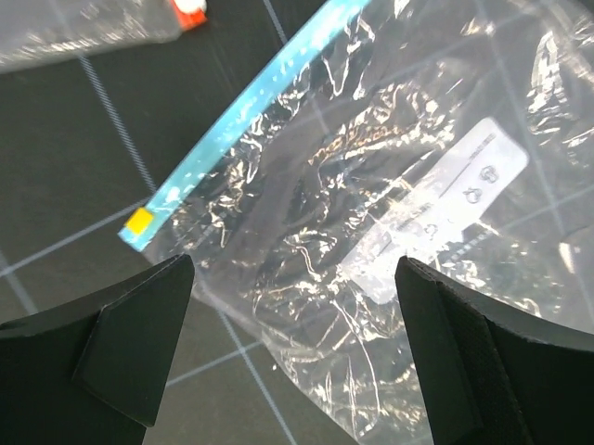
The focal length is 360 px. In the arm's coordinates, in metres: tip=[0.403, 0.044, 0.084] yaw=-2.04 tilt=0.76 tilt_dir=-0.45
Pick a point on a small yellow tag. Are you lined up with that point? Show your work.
Small yellow tag: pixel (139, 222)
Going straight down, the gripper lands at: (296, 239)
Gap right in the picture ≈ -0.089 m
Gap up in the picture ≈ 0.011 m
Picture right, in the arm's axes = (cos(yaw), sin(yaw)) = (cos(-2.04), sin(-2.04)) = (-0.452, -0.892)
Picture up, in the arm's axes = (-sin(yaw), cos(yaw)) = (0.892, -0.452)
Move = gap right * picture right + gap up * picture up = -0.089 * (-0.452, -0.892) + 0.011 * (0.892, -0.452) = (0.050, 0.074) m
Target = tip + move = (0.403, 0.044) + (0.050, 0.074) = (0.453, 0.118) m
Length of the move = sqrt(0.050^2 + 0.074^2) = 0.089 m
Lined up (within 0.02 m)? 0.089 >= 0.02, so no
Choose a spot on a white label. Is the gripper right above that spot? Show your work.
White label: pixel (467, 180)
Going straight down, the gripper lands at: (296, 239)
Gap right in the picture ≈ 0.100 m
Gap up in the picture ≈ 0.035 m
Picture right, in the arm's axes = (cos(yaw), sin(yaw)) = (cos(-2.04), sin(-2.04)) = (-0.452, -0.892)
Picture up, in the arm's axes = (-sin(yaw), cos(yaw)) = (0.892, -0.452)
Move = gap right * picture right + gap up * picture up = 0.100 * (-0.452, -0.892) + 0.035 * (0.892, -0.452) = (-0.014, -0.105) m
Target = tip + move = (0.403, 0.044) + (-0.014, -0.105) = (0.389, -0.061) m
Length of the move = sqrt((-0.014)^2 + (-0.105)^2) = 0.106 m
Lined up (within 0.02 m)? 0.106 >= 0.02, so no
